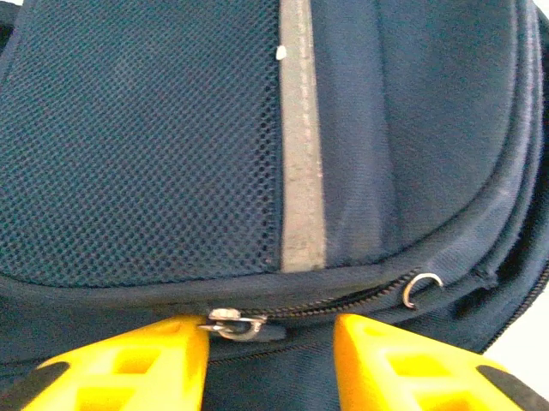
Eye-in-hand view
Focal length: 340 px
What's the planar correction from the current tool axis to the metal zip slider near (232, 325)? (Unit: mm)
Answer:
10 millimeters left, then 9 millimeters up
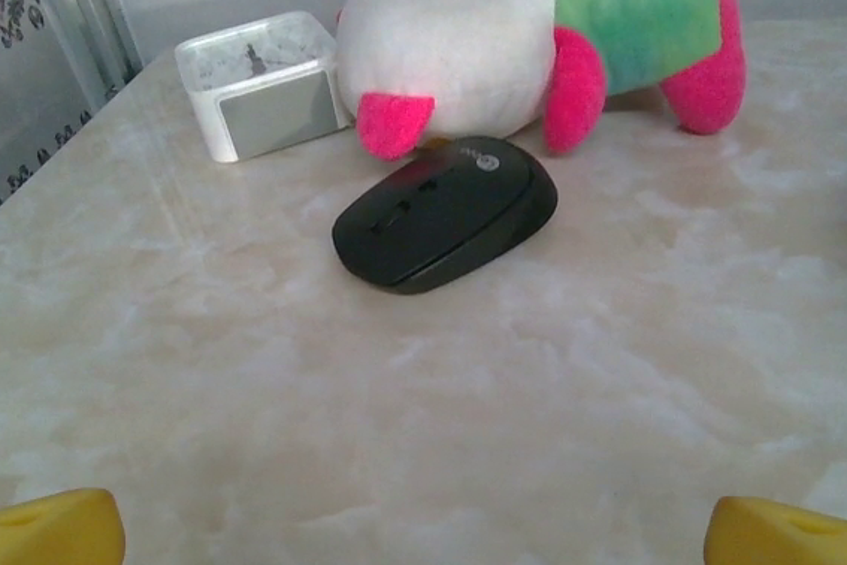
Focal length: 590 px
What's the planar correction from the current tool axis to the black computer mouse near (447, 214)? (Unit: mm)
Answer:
13 millimeters right, then 6 millimeters up
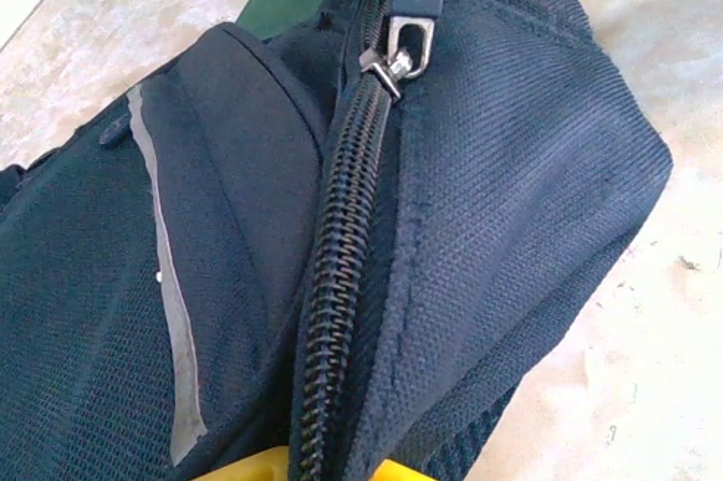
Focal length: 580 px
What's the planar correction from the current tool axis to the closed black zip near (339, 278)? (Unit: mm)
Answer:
4 millimeters right, then 34 millimeters up
